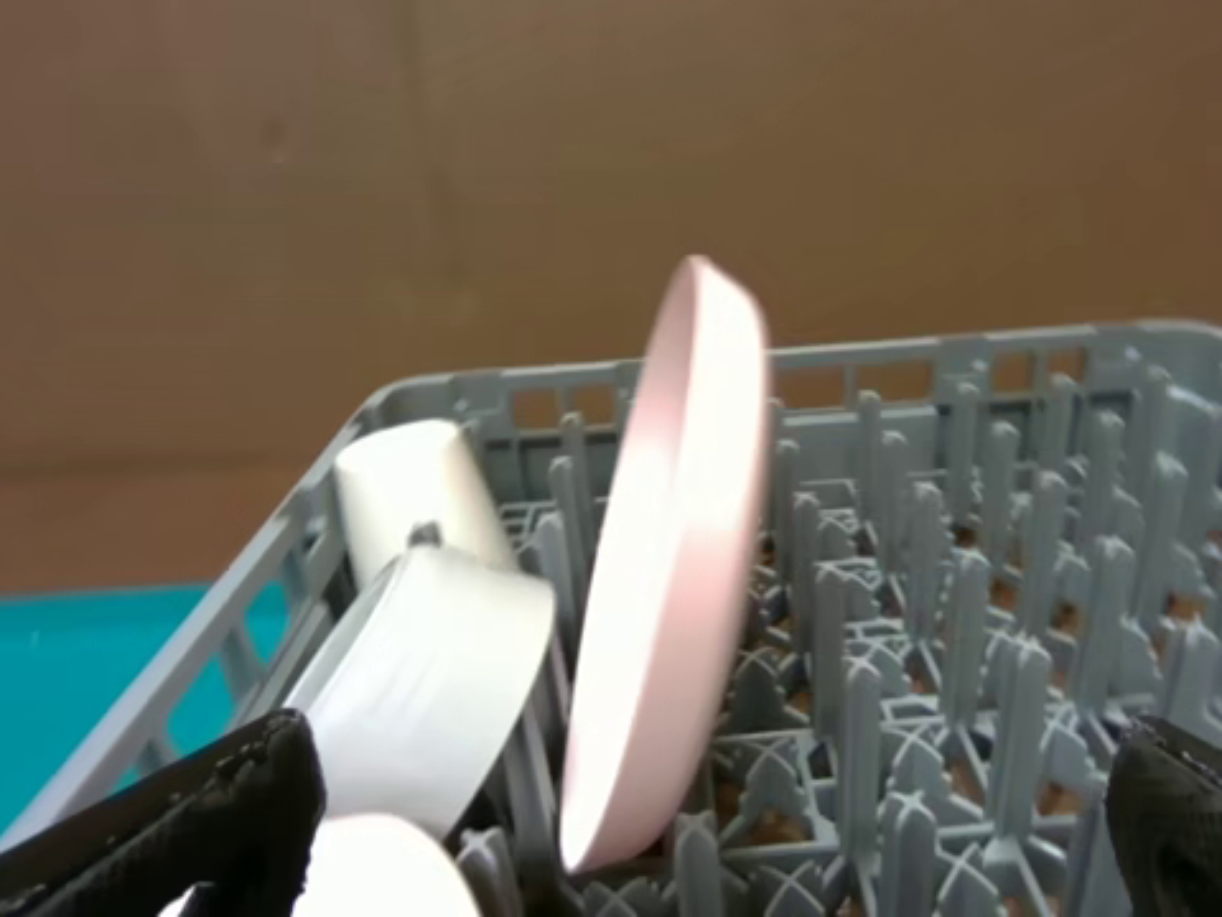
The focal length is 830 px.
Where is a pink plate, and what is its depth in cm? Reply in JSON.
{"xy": [686, 485], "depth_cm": 17.7}
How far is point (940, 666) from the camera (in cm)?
36.1
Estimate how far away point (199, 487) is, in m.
0.601
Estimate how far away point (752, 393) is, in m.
0.188
